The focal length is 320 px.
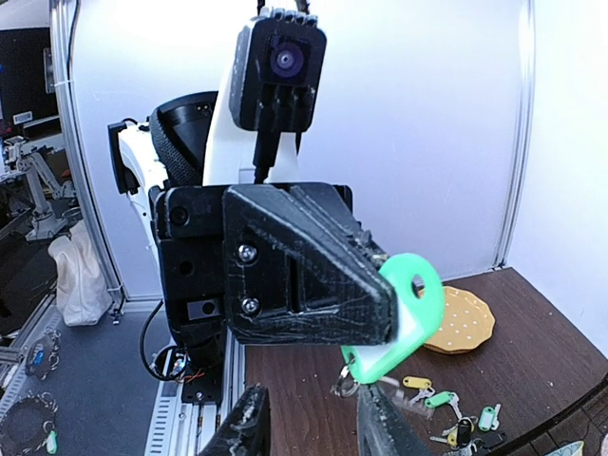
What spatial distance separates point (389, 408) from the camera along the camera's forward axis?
7.2 centimetres

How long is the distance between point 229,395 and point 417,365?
12.92 inches

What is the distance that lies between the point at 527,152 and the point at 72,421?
1.124 m

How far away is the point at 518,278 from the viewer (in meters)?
0.707

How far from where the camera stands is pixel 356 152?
0.640 metres

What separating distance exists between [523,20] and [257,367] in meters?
0.949

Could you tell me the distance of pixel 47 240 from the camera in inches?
37.78

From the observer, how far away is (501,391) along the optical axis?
0.428m

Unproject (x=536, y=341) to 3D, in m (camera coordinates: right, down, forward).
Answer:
(0.462, 0.235, 0.512)

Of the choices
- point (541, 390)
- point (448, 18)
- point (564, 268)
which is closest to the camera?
point (541, 390)

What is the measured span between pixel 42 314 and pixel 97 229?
0.325 meters

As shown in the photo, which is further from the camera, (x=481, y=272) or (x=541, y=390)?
(x=481, y=272)

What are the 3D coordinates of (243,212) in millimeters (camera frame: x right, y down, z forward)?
(-23, -5, 114)

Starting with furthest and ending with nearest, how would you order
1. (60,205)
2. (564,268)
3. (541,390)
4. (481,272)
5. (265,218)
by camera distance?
1. (60,205)
2. (481,272)
3. (564,268)
4. (541,390)
5. (265,218)

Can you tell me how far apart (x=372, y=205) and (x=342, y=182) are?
0.295 feet

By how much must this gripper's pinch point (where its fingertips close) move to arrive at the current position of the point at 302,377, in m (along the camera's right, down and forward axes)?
(-0.012, 0.205, 0.419)

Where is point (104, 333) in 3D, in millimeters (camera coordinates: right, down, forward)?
(-450, 240, 589)

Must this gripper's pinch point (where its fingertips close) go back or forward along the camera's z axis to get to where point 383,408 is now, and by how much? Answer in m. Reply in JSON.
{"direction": "back", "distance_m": 0.020}

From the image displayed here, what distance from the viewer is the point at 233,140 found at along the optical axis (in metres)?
0.149

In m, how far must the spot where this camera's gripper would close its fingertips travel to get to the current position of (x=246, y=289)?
0.049

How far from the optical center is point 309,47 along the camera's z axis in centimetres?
12.0

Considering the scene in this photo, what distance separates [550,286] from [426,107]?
0.521 meters

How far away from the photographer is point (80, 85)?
1.602ft

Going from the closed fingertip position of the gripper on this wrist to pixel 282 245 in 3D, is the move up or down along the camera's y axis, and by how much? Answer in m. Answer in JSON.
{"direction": "up", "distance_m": 0.048}

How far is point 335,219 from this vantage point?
0.108 m

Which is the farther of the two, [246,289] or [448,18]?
[448,18]

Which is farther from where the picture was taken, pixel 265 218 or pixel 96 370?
pixel 96 370
